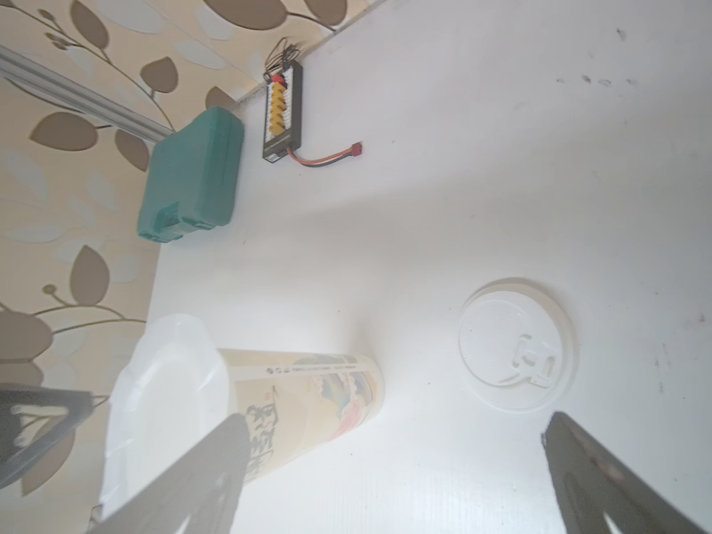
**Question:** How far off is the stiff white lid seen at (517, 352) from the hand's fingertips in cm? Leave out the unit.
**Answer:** 16.8

